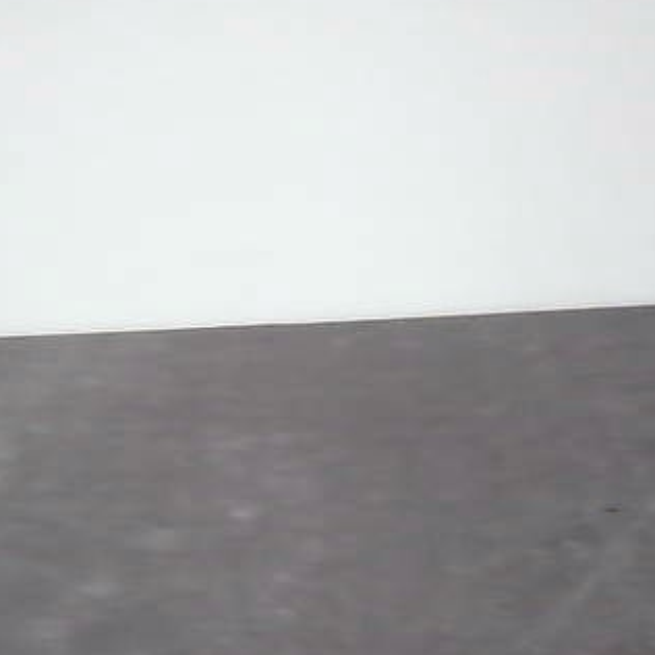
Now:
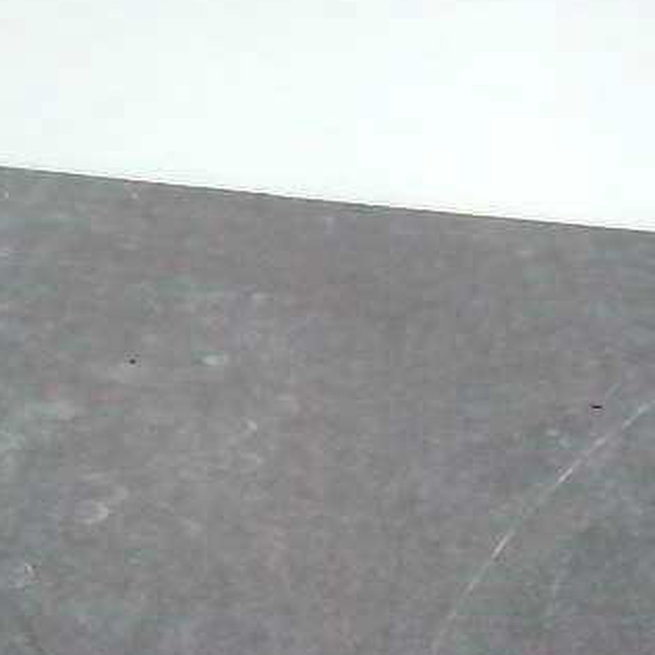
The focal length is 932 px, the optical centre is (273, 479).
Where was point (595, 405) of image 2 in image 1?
[609, 508]
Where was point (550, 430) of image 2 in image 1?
[566, 542]
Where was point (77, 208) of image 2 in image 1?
[102, 369]
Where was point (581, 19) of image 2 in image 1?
[548, 127]
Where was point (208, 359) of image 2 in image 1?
[236, 512]
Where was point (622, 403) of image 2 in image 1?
[635, 502]
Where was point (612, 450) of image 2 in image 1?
[629, 556]
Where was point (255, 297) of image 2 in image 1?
[274, 438]
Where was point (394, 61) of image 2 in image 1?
[378, 190]
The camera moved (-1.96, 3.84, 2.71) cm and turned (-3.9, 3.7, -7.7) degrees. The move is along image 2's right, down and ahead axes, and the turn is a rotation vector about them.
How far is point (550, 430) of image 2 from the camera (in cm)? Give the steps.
Match in image 1: (566, 542)
Lens distortion: small
Corrected for the turn = (566, 542) rotated by (3.9, -3.7, 7.7) degrees = (494, 512)
Parallax in y = 512 - 430 = 82 px
Pixels from centre = 512 - 479 = 33 px
Depth = (focal length * move down - pixels from centre * move ahead) / parallax = (932 * 3.84 - 33 * 2.71) / 82 = (3578.88 - 89.43) / 82 = 3489.45 / 82 = 42.6 cm
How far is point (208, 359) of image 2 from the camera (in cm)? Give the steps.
Match in image 1: (236, 512)
Lens distortion: small
Corrected for the turn = (236, 512) rotated by (3.9, -3.7, 7.7) degrees = (176, 439)
Parallax in y = 439 - 359 = 80 px
Pixels from centre = 439 - 479 = -40 px
Depth = (focal length * move down - pixels from centre * move ahead) / parallax = (932 * 3.84 - (-40) * 2.71) / 80 = (3578.88 - (-108.4)) / 80 = 3687.28 / 80 = 46.1 cm
